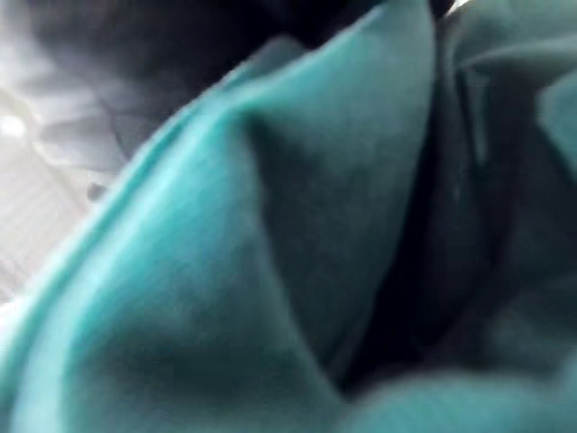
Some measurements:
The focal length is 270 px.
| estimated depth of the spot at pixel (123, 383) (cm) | 6.4 |
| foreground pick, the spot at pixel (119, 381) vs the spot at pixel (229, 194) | spot at pixel (119, 381) |
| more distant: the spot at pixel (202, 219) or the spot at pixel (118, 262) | spot at pixel (202, 219) |
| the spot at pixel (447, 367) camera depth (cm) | 6.9 |
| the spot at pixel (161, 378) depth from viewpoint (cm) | 7.9 |
